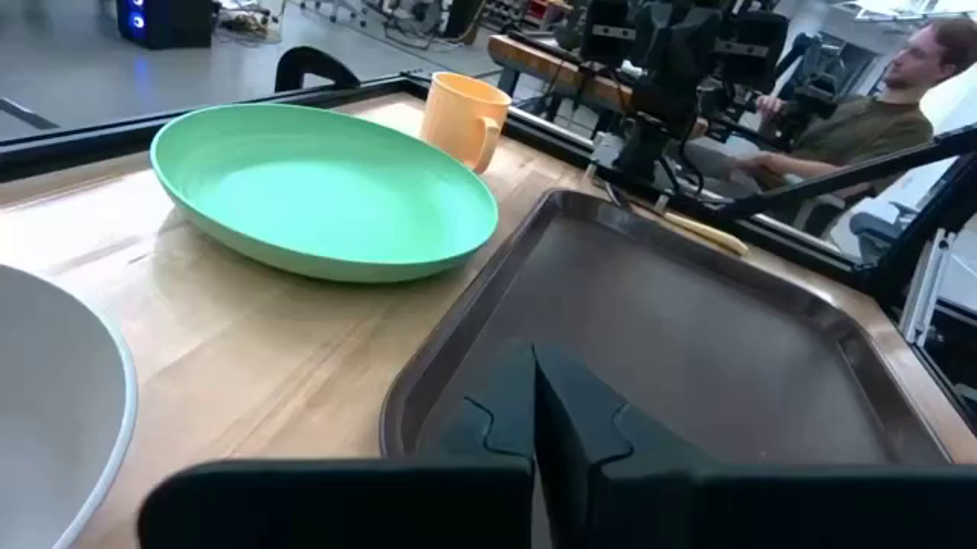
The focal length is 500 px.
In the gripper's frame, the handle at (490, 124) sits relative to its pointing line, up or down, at 0.03 meters up.
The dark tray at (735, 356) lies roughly 0.37 meters from the fingertips.
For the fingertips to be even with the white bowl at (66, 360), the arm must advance 0.06 meters.
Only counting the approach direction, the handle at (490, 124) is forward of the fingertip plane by 0.42 meters.
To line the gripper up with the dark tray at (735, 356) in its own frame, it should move 0.20 meters right and 0.15 meters down.
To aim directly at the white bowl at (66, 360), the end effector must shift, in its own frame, down.
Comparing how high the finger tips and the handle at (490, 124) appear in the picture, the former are lower.
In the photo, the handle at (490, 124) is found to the left of the gripper.
